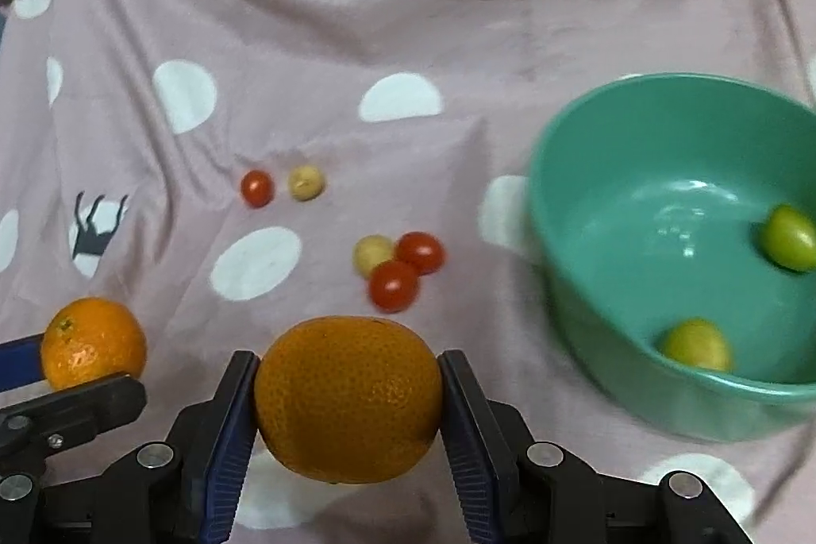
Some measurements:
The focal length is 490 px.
The straight-line distance between the green bowl at x=658, y=181 and the yellow fruit at x=344, y=388 is 25.5 centimeters.
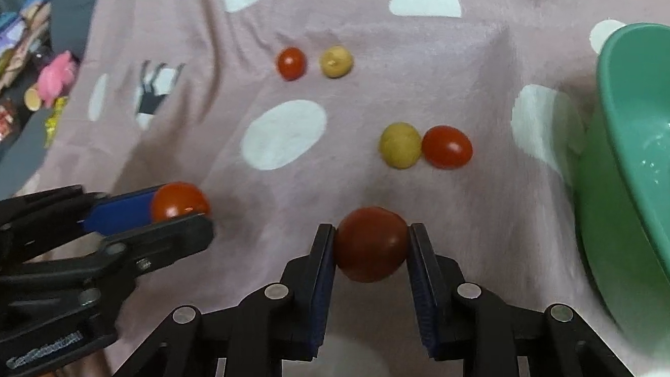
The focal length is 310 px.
The straight-line distance between the red tomato at x=444, y=146 and the yellow fruit at x=399, y=144 is 2.6 centimeters.
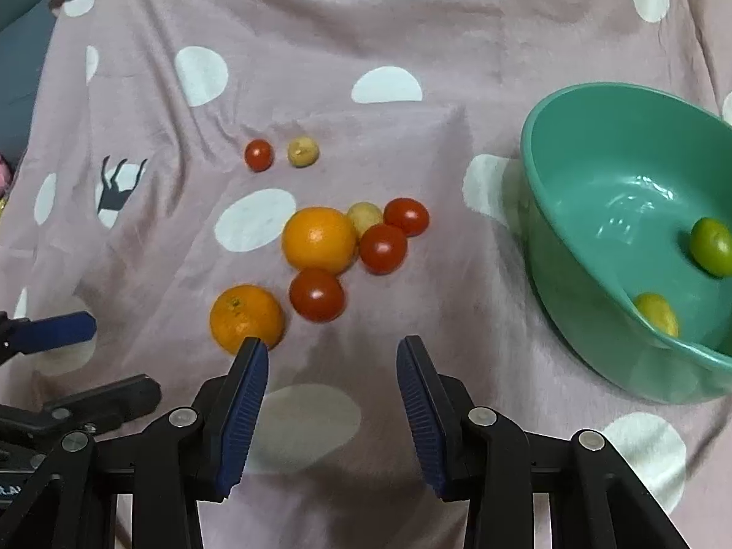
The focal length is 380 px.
The straight-line distance between the tan-beige fruit at x=301, y=149 and the green bowl at x=625, y=166 is 26.2 centimeters.
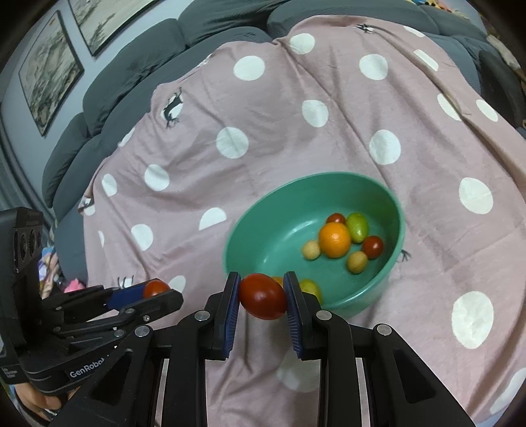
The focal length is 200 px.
The straight-line distance between the green bowl at x=265, y=242 and the dark red oval tomato at x=262, y=295 is 19.4 centimeters.
